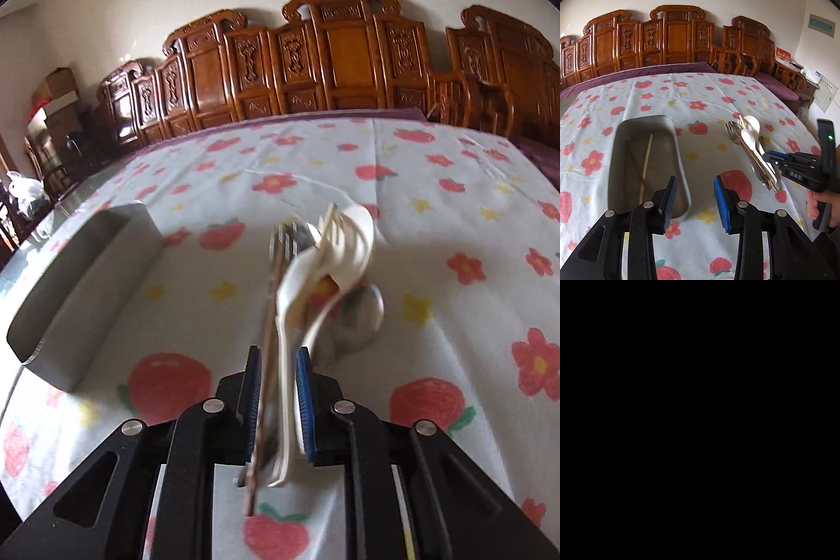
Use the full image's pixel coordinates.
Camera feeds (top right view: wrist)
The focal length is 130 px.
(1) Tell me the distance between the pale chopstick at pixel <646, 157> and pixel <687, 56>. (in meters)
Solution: 1.167 m
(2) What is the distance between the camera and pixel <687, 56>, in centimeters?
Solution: 107.4 cm
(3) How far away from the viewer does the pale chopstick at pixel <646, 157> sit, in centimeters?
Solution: 25.9 cm
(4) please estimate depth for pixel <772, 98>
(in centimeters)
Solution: 55.7 cm
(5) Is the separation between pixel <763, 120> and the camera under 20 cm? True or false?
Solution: False
